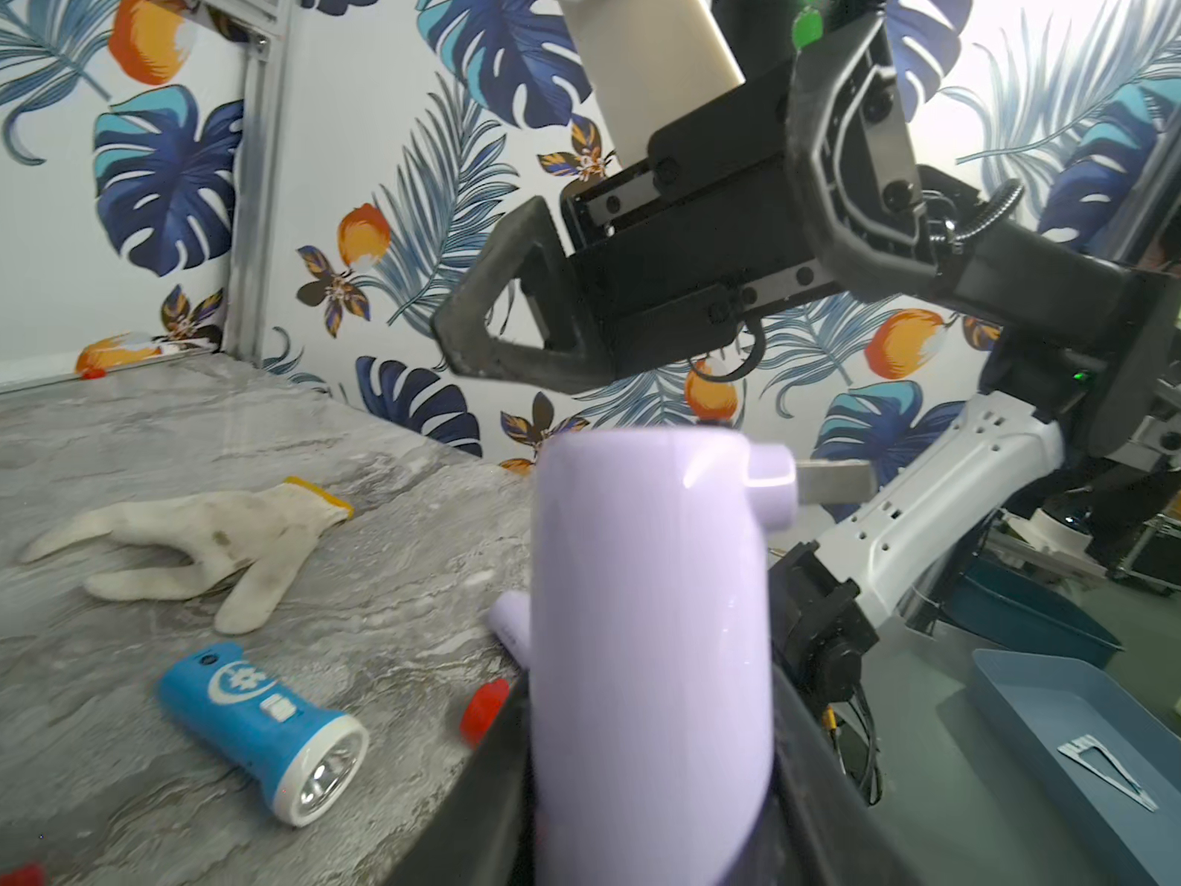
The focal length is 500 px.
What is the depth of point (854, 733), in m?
0.441
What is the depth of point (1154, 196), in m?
0.521
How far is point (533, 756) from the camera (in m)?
0.072
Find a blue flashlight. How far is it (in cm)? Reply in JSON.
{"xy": [297, 744], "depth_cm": 25.9}
